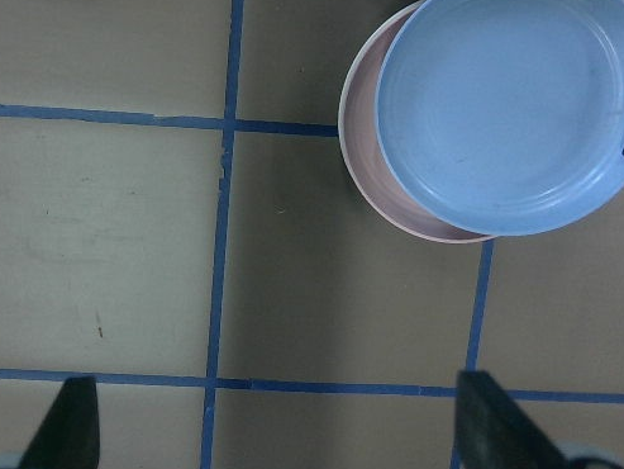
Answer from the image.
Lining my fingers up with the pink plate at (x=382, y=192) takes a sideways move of 119 mm to the right.
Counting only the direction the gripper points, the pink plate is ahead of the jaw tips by 338 mm.
